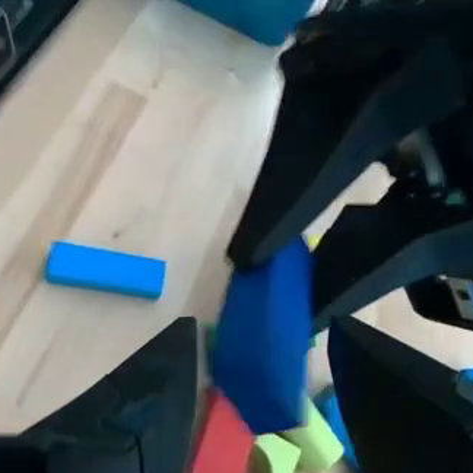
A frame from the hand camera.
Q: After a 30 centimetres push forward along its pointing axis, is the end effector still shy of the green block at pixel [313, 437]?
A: No.
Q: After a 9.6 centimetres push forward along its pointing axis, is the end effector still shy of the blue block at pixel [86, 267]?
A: Yes.
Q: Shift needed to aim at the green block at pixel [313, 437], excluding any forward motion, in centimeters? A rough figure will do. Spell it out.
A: Five centimetres to the right, then fifteen centimetres down.
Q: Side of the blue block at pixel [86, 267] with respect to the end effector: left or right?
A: Left.
